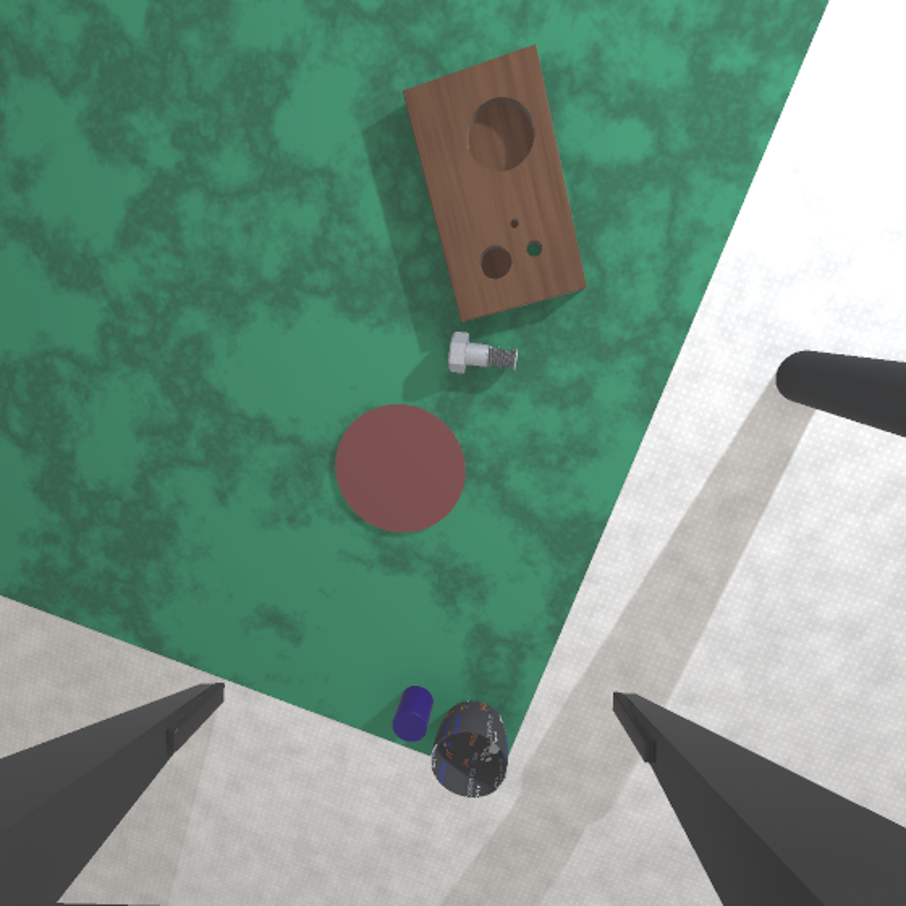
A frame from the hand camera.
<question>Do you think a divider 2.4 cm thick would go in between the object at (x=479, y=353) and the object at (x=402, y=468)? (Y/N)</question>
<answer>Y</answer>
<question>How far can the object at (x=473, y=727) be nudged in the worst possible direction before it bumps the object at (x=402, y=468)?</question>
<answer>15.6 cm</answer>
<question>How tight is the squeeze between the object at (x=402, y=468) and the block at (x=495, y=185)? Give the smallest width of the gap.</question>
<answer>7.2 cm</answer>
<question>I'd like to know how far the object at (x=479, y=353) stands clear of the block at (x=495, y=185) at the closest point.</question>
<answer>0.7 cm</answer>
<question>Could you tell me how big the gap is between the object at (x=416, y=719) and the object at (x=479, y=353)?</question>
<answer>27.1 cm</answer>
